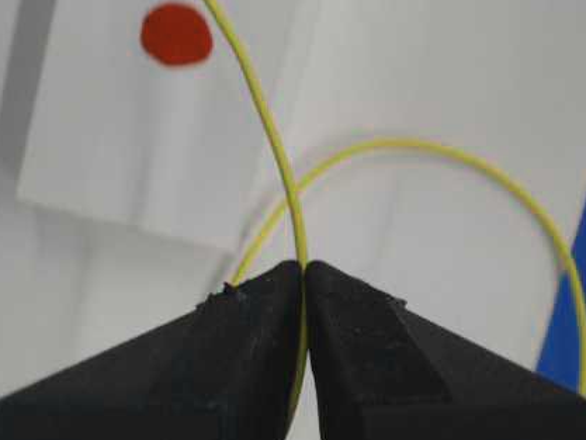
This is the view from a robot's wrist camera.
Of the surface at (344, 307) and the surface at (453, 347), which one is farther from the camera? My answer is the surface at (344, 307).
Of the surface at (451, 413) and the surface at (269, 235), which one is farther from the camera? My answer is the surface at (269, 235).
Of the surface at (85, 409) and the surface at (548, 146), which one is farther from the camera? My answer is the surface at (548, 146).
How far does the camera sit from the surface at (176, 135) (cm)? The surface at (176, 135) sits about 21.0 cm away.
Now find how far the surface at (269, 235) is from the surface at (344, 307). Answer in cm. Best guess: 11.3 cm.
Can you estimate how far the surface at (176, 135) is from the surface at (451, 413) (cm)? Looks like 14.5 cm.
